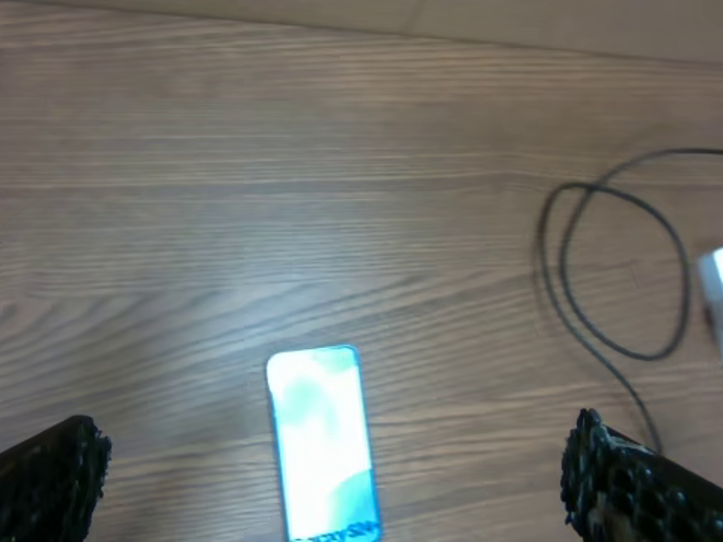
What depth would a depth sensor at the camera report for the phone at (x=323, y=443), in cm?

39.2

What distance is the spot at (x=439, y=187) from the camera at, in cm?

48.9

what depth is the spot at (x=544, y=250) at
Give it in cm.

51.5

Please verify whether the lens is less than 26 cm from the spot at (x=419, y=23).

nope

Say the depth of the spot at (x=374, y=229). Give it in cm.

45.6

